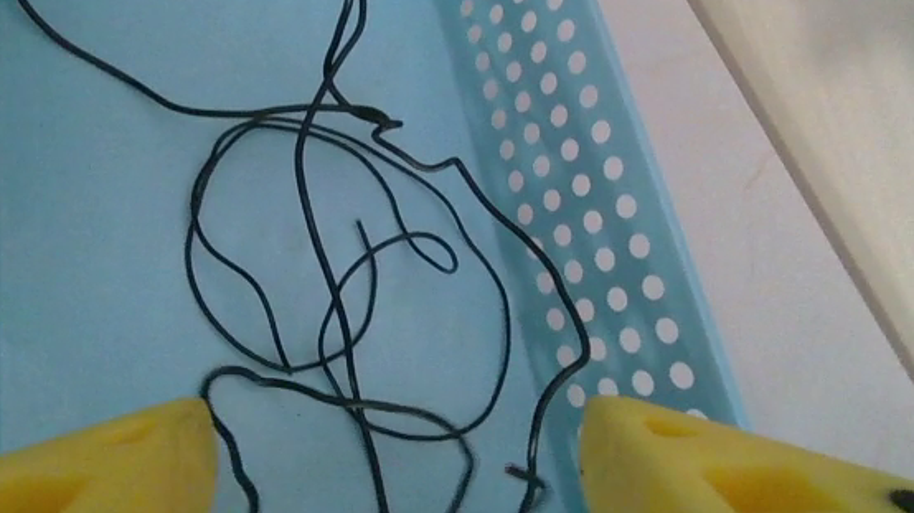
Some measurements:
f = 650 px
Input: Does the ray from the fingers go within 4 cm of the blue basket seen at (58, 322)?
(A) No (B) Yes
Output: A
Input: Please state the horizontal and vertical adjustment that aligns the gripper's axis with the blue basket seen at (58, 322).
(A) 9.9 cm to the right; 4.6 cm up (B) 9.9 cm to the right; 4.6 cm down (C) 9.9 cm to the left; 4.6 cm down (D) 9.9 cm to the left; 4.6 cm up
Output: C
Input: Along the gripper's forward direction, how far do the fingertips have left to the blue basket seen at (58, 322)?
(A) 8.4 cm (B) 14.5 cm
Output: A
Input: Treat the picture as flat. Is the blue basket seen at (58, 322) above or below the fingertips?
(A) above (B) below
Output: A
